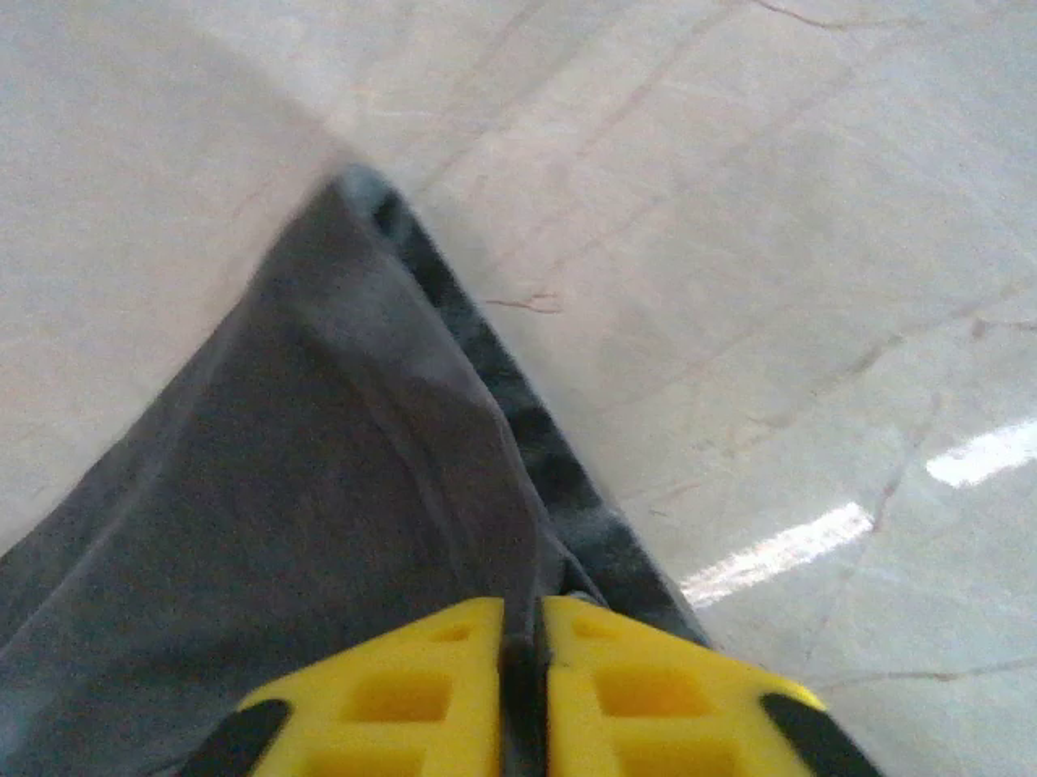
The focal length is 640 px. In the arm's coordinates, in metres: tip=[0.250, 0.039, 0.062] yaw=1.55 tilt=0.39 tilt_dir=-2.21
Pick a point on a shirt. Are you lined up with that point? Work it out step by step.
Shirt: pixel (292, 520)
Spot straight below the gripper: (594, 495)
Gap right in the image ≈ -0.083 m
Gap up in the image ≈ -0.018 m
Image right, in the arm's axes = (cos(yaw), sin(yaw)) = (cos(1.55), sin(1.55)) = (0.021, 1.000)
Image up, in the arm's axes = (-sin(yaw), cos(yaw)) = (-1.000, 0.021)
Move = gap right * image right + gap up * image up = -0.083 * (0.021, 1.000) + (-0.018) * (-1.000, 0.021) = (0.016, -0.083) m
New position = tip + move = (0.250, 0.039) + (0.016, -0.083) = (0.266, -0.044) m
Length of the move = sqrt(0.016^2 + (-0.083)^2) = 0.085 m
Lined up (within 0.02 m)? 0.085 >= 0.02, so no
